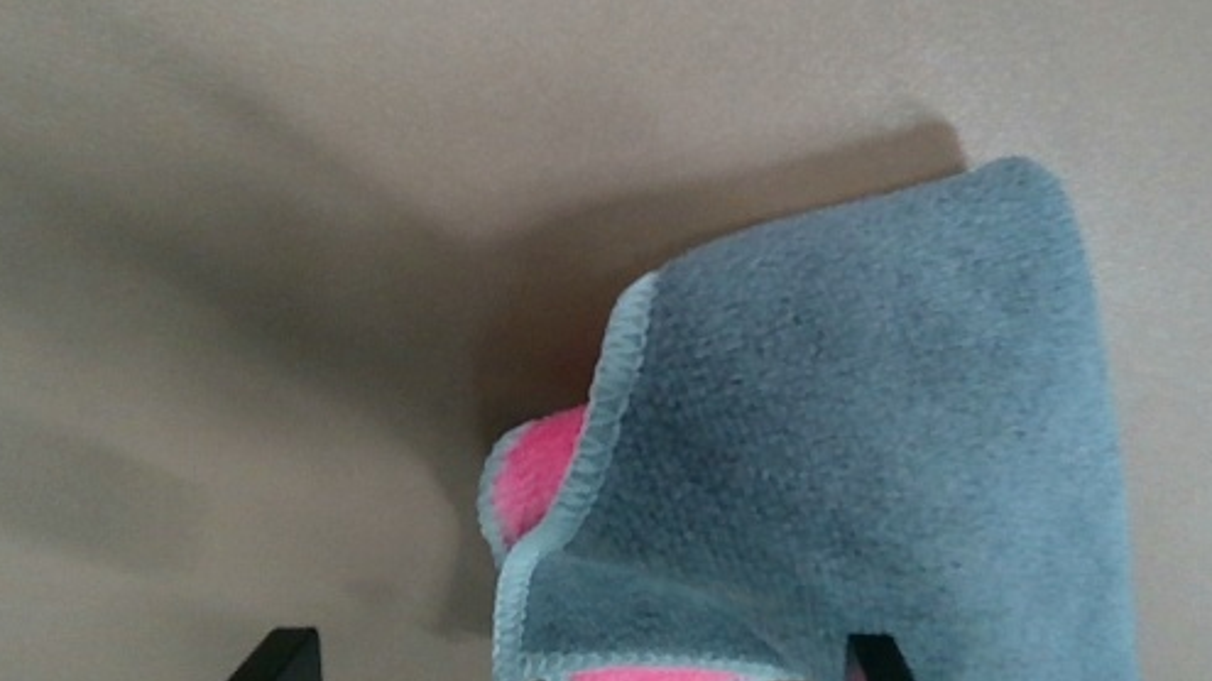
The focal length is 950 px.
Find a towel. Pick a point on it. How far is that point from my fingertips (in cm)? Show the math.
Where the fingertips would meet: pixel (592, 657), depth ≈ 16.4 cm
Towel: pixel (894, 432), depth ≈ 15.8 cm
Ahead = object depth − fingertip depth = 15.8 − 16.4 = -0.6 cm
Right of the fingertips ≈ 5.1 cm
Down from the fingertips ≈ -4.0 cm
Distance = √(ahead² + right² + down²) = √((-0.6)² + 5.1² + (-4.0)²) = 6.5 cm
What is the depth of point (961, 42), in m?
0.163
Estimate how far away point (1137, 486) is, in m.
0.215
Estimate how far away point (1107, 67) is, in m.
0.172
